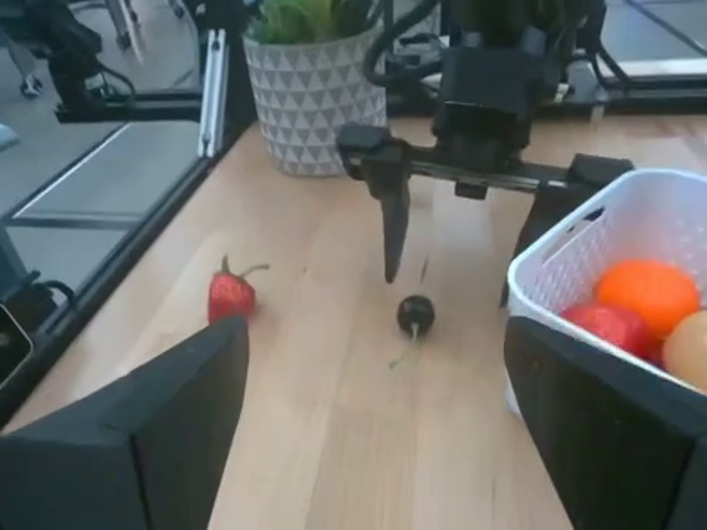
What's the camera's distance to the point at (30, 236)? 215.9 cm.
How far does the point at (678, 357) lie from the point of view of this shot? 22.0 cm.
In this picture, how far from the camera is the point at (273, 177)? 49.1 cm.
